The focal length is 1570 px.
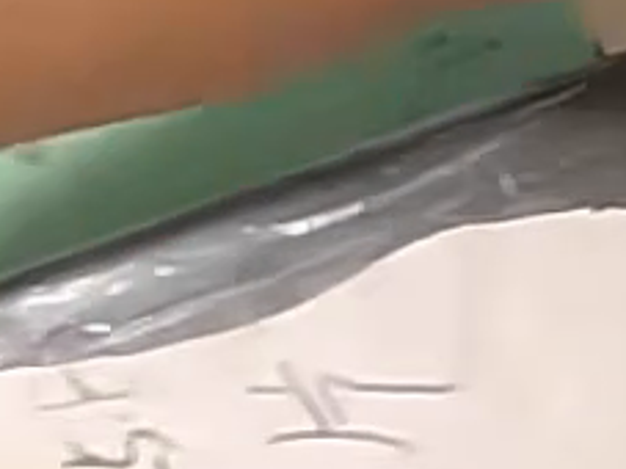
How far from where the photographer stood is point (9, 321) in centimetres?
47.8

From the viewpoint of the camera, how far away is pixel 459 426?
1.464 ft

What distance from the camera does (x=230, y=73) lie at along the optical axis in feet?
1.307

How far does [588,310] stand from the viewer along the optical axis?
0.453m

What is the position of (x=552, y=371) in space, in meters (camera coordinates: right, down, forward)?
(0.069, 0.039, 0.449)

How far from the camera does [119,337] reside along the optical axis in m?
0.475

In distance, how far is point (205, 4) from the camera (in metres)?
0.384

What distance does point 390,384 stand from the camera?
45.1 centimetres

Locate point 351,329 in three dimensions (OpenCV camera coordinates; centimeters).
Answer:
(1.1, 2.8, 45.4)

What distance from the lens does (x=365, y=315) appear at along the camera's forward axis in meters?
0.456

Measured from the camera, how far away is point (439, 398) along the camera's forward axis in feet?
1.471

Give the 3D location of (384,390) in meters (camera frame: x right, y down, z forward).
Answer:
(0.021, 0.045, 0.450)

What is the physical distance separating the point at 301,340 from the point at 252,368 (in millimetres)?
16
